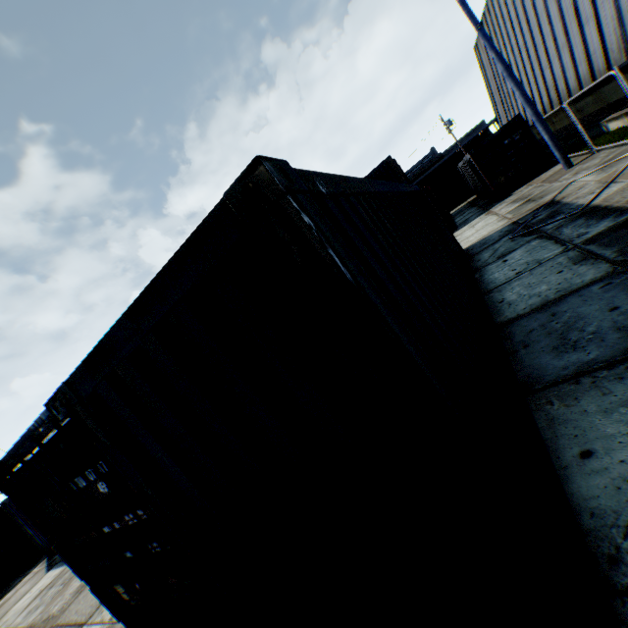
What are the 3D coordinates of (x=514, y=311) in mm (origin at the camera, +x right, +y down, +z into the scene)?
(3435, -42, 5375)

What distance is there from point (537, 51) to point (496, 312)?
2190 centimetres

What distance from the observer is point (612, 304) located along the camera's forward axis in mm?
3912

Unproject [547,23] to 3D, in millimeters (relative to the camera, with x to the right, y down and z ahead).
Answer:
(11736, -14651, 15812)

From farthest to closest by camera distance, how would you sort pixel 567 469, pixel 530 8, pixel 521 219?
pixel 530 8 > pixel 521 219 > pixel 567 469

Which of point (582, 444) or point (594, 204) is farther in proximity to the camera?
point (594, 204)

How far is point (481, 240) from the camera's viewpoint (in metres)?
11.5

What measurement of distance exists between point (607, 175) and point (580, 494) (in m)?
9.91

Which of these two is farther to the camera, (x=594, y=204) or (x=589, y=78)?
(x=589, y=78)

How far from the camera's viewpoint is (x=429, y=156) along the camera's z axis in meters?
56.4

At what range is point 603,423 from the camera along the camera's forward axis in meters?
2.70

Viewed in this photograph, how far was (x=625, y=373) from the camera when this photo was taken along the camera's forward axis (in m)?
2.97

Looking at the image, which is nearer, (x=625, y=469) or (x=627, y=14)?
(x=625, y=469)

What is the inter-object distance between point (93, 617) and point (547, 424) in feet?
27.1

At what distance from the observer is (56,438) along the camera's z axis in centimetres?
296

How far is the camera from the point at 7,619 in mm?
9320

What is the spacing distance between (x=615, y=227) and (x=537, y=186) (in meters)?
9.48

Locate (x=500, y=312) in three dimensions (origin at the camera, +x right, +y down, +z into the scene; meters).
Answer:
(3.38, -0.03, 5.67)

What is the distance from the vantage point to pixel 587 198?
791 cm

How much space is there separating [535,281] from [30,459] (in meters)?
7.87

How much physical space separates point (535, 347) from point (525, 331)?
21.8 inches

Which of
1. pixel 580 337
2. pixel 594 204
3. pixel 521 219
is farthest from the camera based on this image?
pixel 521 219

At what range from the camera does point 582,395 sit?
307 cm
